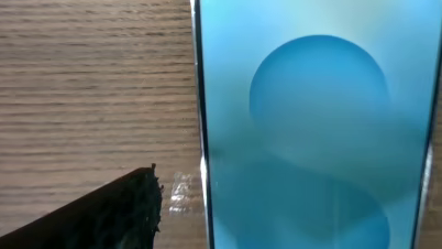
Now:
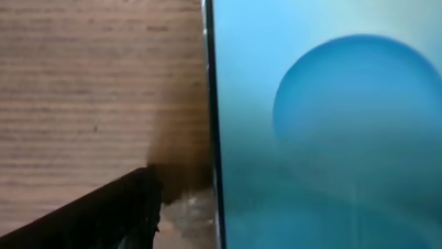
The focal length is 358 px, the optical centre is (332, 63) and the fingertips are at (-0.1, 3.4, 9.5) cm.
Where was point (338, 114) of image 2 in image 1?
[302, 98]
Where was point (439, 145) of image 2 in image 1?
[382, 122]
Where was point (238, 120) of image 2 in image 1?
[221, 104]
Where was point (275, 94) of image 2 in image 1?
[251, 82]
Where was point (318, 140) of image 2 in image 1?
[287, 120]
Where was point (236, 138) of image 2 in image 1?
[220, 118]
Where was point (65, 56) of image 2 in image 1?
[77, 58]
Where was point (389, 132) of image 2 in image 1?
[343, 112]
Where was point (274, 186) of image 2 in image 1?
[252, 160]
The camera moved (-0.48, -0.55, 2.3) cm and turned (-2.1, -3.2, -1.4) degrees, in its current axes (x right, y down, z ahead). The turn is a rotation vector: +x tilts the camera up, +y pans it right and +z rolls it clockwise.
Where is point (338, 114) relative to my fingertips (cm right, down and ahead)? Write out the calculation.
In image 1: (302, 98)
Lens distortion: small
With the camera's turn undone = (302, 98) rotated by (2.1, 3.2, 1.4) degrees = (321, 84)
Parallax in y = 84 − 114 = -30 px
Pixels from centre = 84 − 63 = 21 px
Depth = (focal length × move down − pixels from centre × move ahead) / parallax = (358 × (-0.55) − 21 × 2.3) / (-30) = (-196.9 − 48.3) / (-30) = -245.2 / (-30) = 8.2 cm
Right of the camera = (x − centre x) × depth / focal length = (338 − 332) × 8.2 / 358 = 0.1 cm
Down from the camera = (y − centre y) × depth / focal length = (114 − 63) × 8.2 / 358 = 1.2 cm
Offset = (right, down, depth) − fingertips = (0.1, 1.2, 8.2) − (-0.1, 3.4, 9.5) = (0.2, -2.2, -1.3) cm
Would closing now pinch that exact spot? no
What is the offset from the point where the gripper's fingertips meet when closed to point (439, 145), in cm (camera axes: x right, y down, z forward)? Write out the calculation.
In image 1: (382, 122)
Lens distortion: small
With the camera's turn undone = (382, 122) rotated by (2.1, 3.2, 1.4) degrees = (401, 111)
Parallax in x = 401 − 439 = -38 px
Pixels from centre = 401 − 332 = 69 px
Depth = (focal length × move right − pixels from centre × move ahead) / parallax = (358 × (-0.48) − 69 × 2.3) / (-38) = (-171.84 − 158.7) / (-38) = -330.54 / (-38) = 8.7 cm
Right of the camera = (x − centre x) × depth / focal length = (439 − 332) × 8.7 / 358 = 2.6 cm
Down from the camera = (y − centre y) × depth / focal length = (145 − 63) × 8.7 / 358 = 2.0 cm
Offset = (right, down, depth) − fingertips = (2.6, 2.0, 8.7) − (-0.1, 3.4, 9.5) = (2.7, -1.4, -0.8) cm
Would closing now pinch that exact spot? maybe
